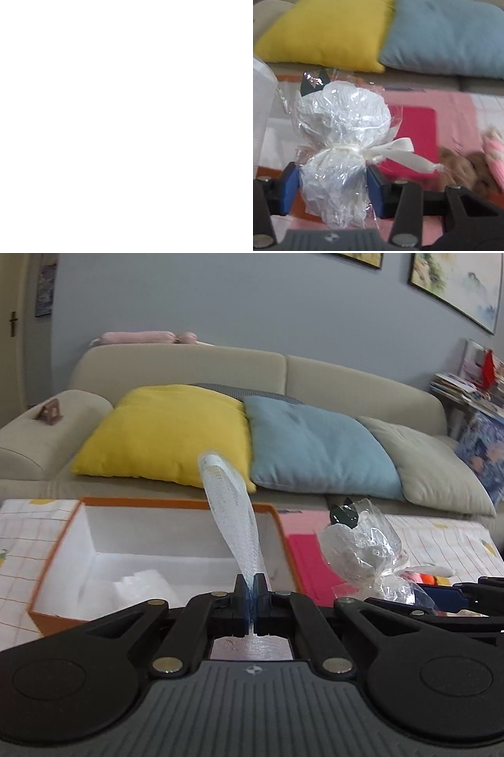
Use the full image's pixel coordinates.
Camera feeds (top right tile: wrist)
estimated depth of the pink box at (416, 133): 30.7 cm.
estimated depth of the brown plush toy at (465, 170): 32.9 cm.
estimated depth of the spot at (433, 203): 9.3 cm.
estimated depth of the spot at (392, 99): 55.1 cm.
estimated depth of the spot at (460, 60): 56.0 cm.
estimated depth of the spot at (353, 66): 60.9 cm.
